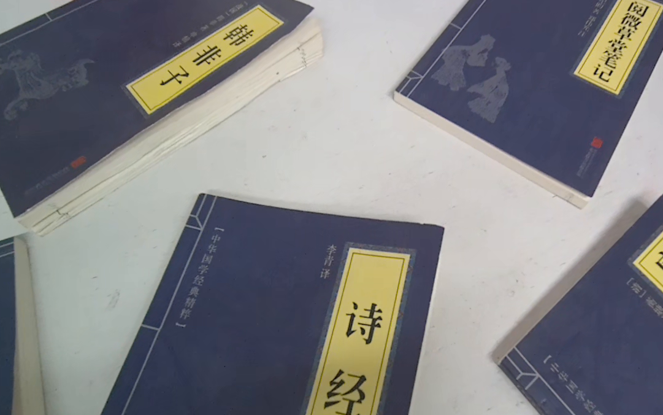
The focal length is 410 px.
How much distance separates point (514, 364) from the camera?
18.4 cm

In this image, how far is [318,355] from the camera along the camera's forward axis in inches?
7.08

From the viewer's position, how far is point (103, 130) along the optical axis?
255mm

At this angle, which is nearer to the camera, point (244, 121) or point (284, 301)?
point (284, 301)

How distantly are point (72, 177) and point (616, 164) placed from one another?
0.31 meters

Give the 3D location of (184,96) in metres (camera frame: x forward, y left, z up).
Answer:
(0.256, 0.078, 0.056)

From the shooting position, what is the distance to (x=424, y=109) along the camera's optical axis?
10.19 inches

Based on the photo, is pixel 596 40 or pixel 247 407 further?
pixel 596 40

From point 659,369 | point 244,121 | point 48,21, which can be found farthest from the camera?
point 48,21

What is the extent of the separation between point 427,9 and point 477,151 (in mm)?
117

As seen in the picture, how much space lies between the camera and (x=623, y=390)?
6.81 inches

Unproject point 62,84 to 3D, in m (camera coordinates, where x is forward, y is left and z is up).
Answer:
(0.282, 0.151, 0.064)

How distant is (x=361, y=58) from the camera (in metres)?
0.29

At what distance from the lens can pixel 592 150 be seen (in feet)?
0.76

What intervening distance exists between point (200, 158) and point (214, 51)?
6.1cm

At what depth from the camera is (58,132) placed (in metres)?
0.26

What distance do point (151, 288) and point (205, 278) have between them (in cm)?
3.3

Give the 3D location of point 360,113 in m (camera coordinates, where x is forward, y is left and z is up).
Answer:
(0.268, -0.021, 0.054)

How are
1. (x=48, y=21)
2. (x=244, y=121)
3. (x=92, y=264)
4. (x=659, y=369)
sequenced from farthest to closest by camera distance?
(x=48, y=21) → (x=244, y=121) → (x=92, y=264) → (x=659, y=369)

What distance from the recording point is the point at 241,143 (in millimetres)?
264

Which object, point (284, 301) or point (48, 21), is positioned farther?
point (48, 21)

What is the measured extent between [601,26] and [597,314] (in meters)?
0.20

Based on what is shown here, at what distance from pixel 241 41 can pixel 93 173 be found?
10.8 centimetres
